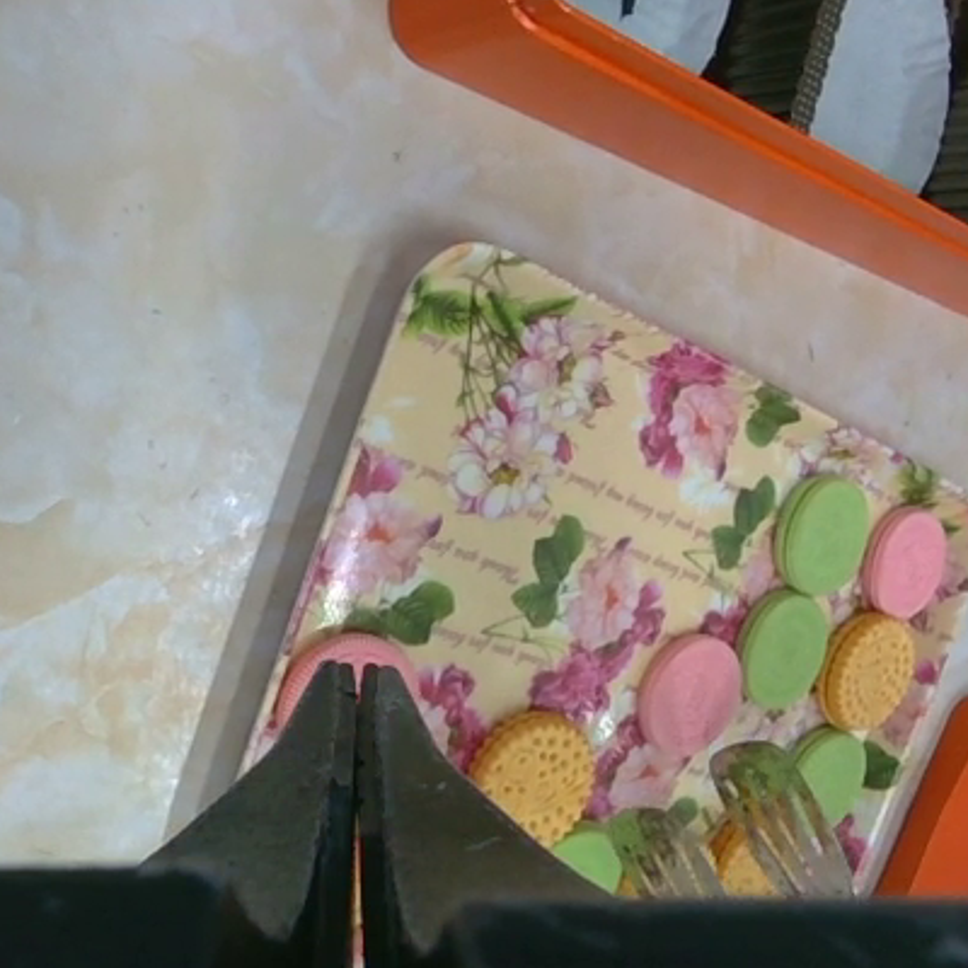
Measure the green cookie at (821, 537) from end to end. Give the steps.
Real size ≈ 4.4 cm
Edges: (810, 594), (833, 478)
Size in the image = √((833 − 810)² + (594 − 478)²) = 118 px
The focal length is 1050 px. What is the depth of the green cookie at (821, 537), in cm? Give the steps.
Depth = focal length × real size / size in the image = 1050 × 4.4 / 118 = 39.2 cm
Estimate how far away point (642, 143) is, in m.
0.297
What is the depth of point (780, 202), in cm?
31.8
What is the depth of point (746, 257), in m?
0.349
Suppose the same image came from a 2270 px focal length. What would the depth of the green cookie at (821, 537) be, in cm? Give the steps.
Depth = focal length × real size / size in the image = 2270 × 4.4 / 118 = 84.6 cm
